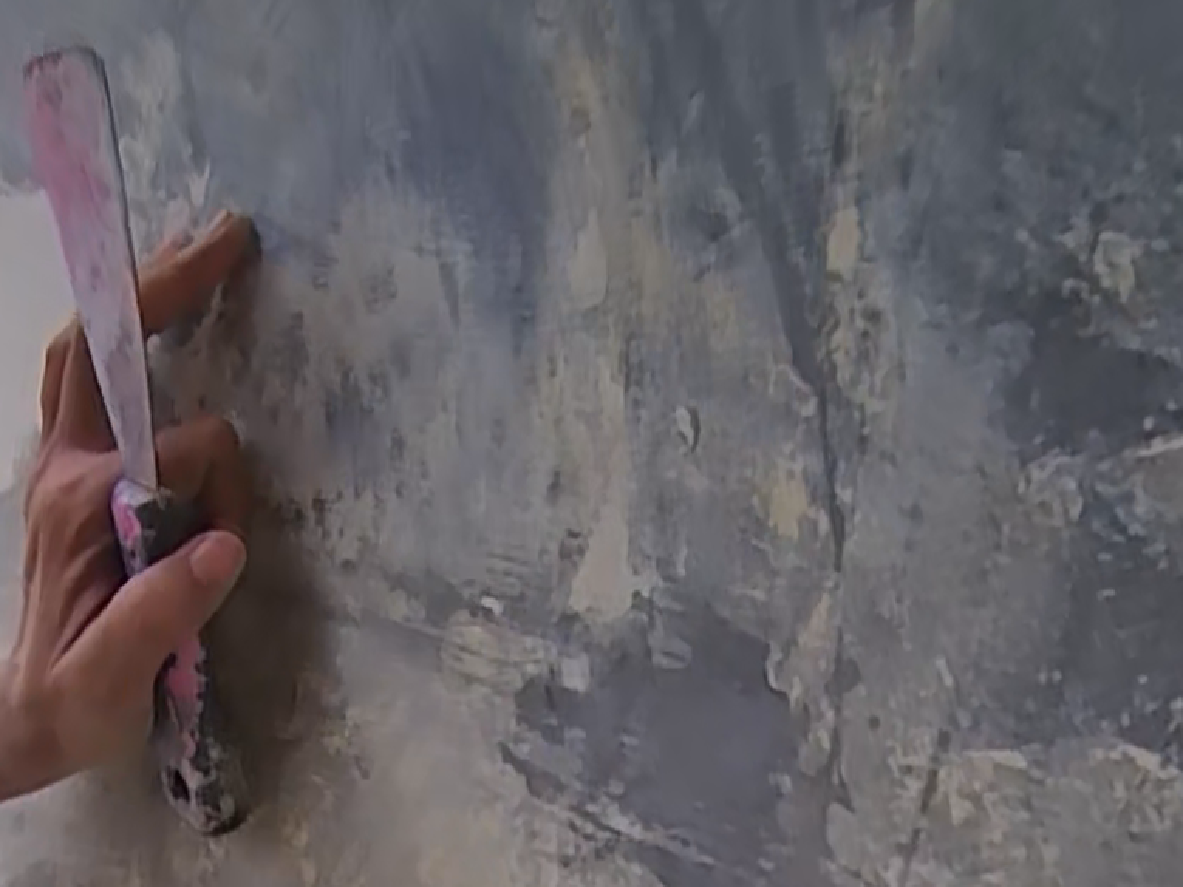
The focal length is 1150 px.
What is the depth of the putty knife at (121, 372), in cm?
29.3
